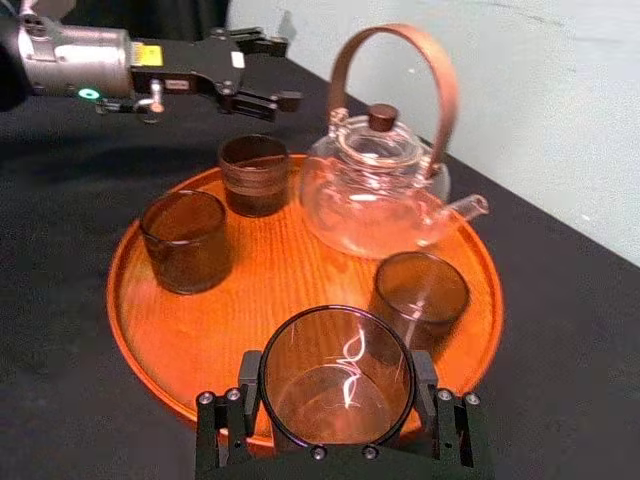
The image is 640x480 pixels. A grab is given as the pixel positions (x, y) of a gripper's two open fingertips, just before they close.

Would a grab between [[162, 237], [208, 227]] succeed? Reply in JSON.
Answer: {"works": false, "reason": "too_narrow"}

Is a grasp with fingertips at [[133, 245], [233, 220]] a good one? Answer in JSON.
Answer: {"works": true}

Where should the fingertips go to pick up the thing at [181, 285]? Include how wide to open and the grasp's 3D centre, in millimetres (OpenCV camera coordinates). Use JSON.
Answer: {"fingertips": [[133, 253], [241, 232]], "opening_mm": 87, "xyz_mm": [-110, -3, 325]}

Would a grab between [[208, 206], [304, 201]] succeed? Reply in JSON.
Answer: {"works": false, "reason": "slips"}

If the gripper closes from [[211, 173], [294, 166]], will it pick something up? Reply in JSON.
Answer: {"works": true}

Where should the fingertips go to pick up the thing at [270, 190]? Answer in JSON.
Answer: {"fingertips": [[211, 178], [299, 175]]}

